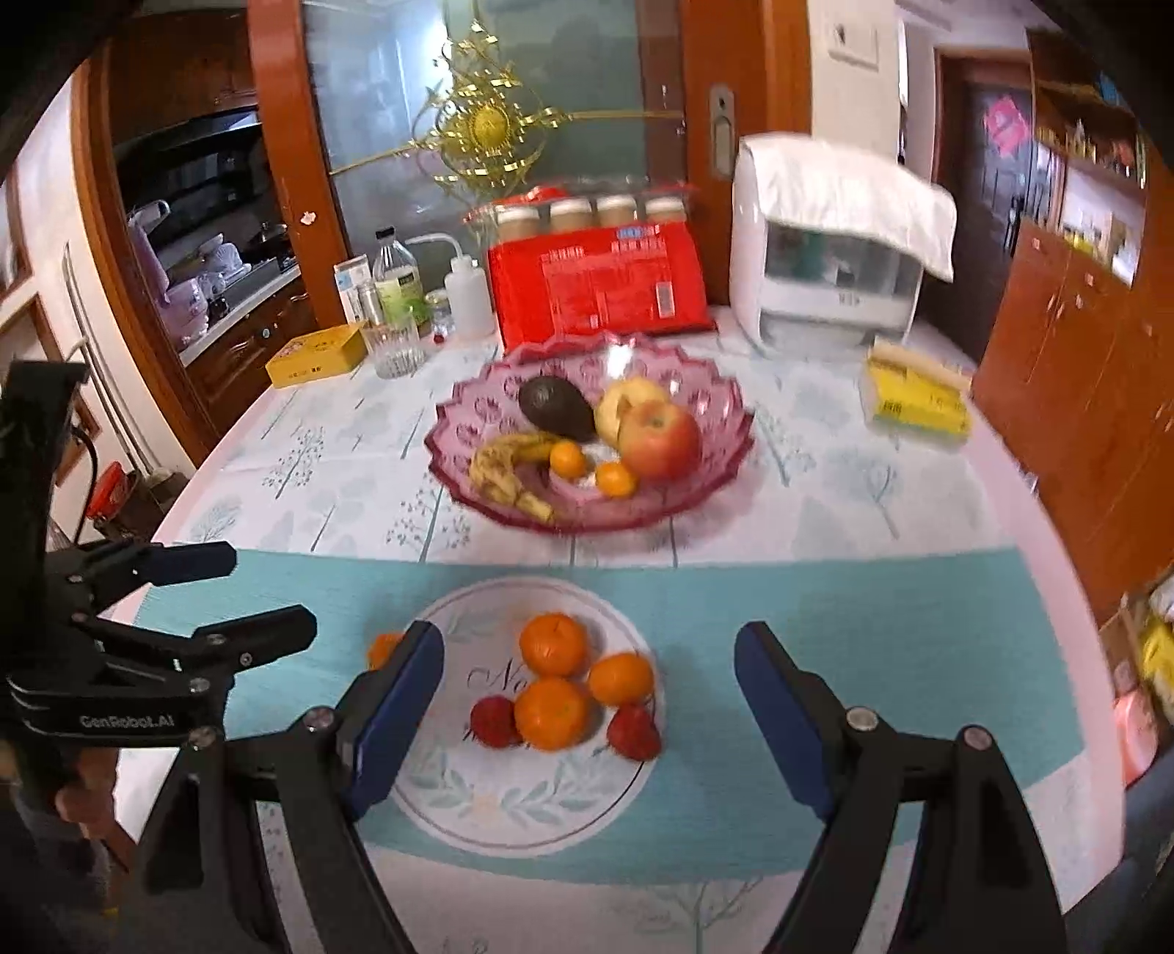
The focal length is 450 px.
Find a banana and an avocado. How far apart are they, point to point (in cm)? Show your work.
Banana: at (503, 467), depth ≈ 33.1 cm
Avocado: at (556, 407), depth ≈ 40.9 cm
Gap across the image ≈ 7.1 cm
Depth gap = 40.9 - 33.1 = 7.8 cm
Total distance = sqrt(gap across the image^2 + depth gap^2) = sqrt(7.1^2 + 7.8^2) = 10.5 cm
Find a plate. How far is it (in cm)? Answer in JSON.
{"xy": [513, 807], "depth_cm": 22.5}
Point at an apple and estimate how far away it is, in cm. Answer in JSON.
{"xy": [660, 440], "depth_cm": 33.1}
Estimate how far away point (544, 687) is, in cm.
24.7
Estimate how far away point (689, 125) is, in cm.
47.3
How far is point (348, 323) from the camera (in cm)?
68.9
